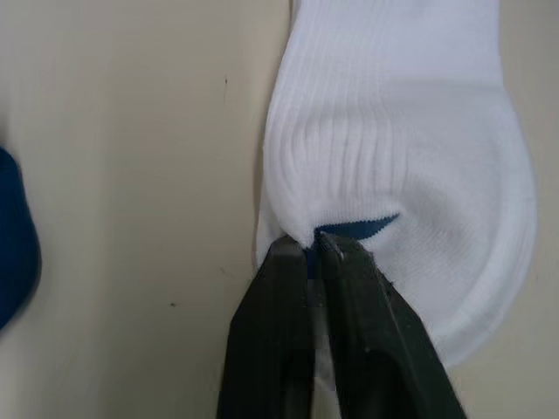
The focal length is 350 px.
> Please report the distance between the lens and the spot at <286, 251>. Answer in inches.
around 3.2 inches
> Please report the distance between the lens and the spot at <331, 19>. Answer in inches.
around 4.6 inches
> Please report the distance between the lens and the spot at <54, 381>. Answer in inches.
around 3.7 inches
